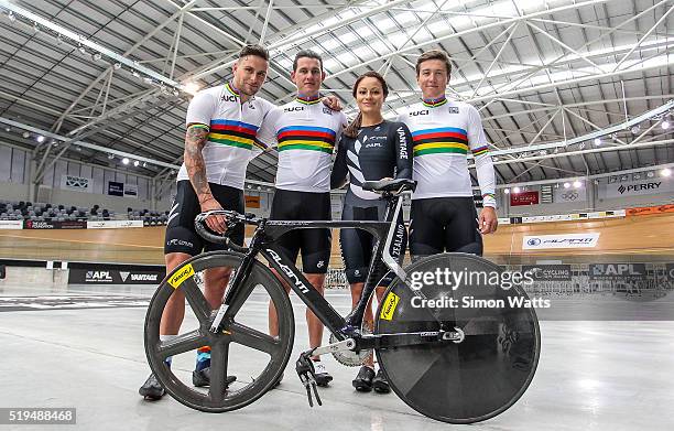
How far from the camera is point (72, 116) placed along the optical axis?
66.9 ft

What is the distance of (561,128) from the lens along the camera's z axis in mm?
23234

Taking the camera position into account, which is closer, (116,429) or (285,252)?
(116,429)

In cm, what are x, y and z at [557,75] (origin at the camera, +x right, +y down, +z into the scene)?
(918, -582, 1783)

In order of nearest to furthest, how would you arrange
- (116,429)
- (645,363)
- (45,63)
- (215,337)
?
1. (116,429)
2. (215,337)
3. (645,363)
4. (45,63)

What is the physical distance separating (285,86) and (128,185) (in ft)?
55.3

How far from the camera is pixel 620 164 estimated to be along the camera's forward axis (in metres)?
27.9

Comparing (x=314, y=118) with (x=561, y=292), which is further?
(x=561, y=292)

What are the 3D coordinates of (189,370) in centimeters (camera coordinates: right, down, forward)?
(-94, 99, 274)

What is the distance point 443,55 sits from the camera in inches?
109

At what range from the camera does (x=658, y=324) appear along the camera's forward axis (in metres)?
5.93

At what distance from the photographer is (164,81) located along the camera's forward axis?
15.9m

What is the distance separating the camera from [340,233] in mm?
2471

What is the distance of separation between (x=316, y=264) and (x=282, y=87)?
1776cm

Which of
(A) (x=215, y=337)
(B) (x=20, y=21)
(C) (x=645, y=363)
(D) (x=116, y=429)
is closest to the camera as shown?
(D) (x=116, y=429)

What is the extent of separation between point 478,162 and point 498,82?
17610mm

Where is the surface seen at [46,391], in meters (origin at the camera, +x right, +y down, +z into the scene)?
(-1.48, 0.90, 2.19)

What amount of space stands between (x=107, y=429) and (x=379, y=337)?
3.88 ft

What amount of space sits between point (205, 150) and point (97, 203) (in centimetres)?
2960

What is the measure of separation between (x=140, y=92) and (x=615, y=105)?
22175 mm

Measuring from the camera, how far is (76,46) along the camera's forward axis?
13.5 m

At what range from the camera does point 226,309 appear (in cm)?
208

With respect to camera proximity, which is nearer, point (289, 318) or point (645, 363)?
point (289, 318)
